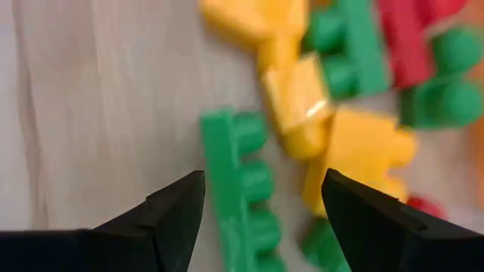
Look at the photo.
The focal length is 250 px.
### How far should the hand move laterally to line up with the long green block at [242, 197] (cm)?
Left: 1.1 cm

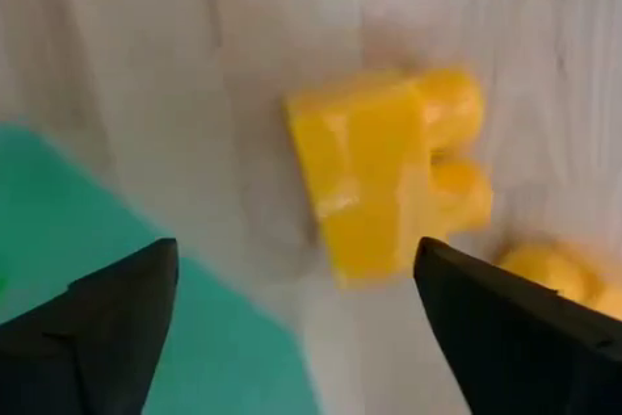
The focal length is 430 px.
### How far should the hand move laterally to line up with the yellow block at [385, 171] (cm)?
Right: 3.1 cm

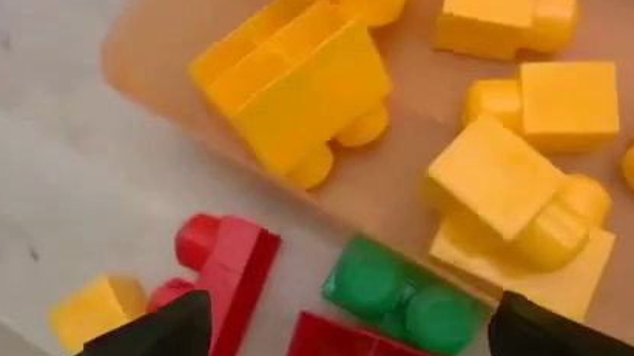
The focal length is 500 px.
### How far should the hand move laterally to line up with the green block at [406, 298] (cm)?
Right: 3.3 cm

